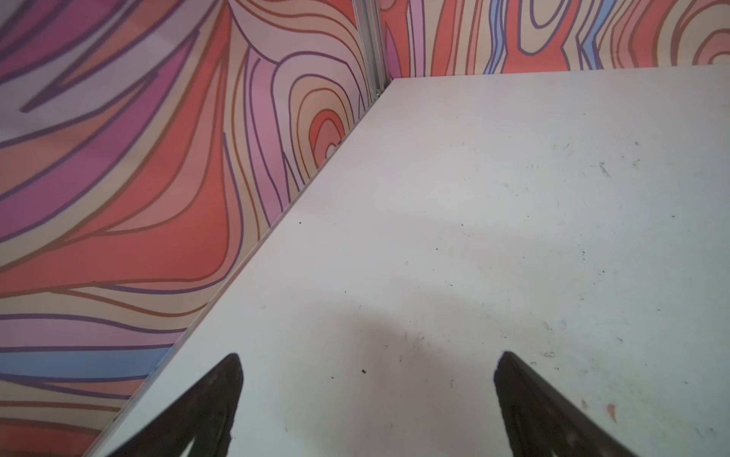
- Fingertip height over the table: 9 centimetres
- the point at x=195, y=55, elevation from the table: 16 centimetres
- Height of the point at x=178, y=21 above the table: 18 centimetres
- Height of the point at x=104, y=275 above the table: 6 centimetres
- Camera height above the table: 20 centimetres
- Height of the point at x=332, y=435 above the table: 0 centimetres
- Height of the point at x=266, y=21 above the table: 15 centimetres
